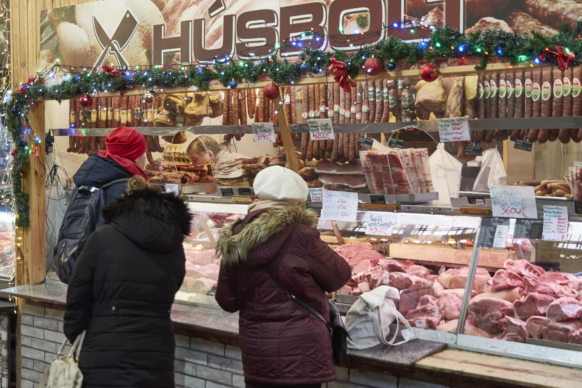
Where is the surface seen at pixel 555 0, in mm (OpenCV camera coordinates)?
(1789, -1311, 3441)

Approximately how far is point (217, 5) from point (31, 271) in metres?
3.30

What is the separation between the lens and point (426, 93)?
4133 millimetres

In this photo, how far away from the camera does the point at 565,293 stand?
10.9ft

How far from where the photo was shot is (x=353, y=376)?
10.6 ft

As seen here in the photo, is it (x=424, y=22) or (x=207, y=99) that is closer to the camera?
(x=424, y=22)

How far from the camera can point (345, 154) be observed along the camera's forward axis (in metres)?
4.23

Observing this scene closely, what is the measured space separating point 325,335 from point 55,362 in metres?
1.44

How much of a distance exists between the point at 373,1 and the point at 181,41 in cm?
190

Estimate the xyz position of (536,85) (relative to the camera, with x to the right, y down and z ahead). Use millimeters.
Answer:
(1712, -753, 3541)

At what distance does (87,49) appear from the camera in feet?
17.6

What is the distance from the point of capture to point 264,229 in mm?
2650

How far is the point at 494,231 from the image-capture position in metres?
3.56

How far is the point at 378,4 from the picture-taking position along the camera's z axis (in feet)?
13.0

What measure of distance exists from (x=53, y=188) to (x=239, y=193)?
268cm

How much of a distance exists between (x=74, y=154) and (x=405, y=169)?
4.04 meters

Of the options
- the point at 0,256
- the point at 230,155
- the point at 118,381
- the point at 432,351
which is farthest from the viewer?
the point at 0,256

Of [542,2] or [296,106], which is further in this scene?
[296,106]

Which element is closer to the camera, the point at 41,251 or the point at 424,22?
the point at 424,22

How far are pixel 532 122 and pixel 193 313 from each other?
2.80 metres

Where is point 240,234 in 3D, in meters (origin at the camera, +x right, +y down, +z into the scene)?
(-0.27, 0.21, 2.71)

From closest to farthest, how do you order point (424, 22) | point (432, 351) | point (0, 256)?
point (432, 351), point (424, 22), point (0, 256)

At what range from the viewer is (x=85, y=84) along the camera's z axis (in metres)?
4.75
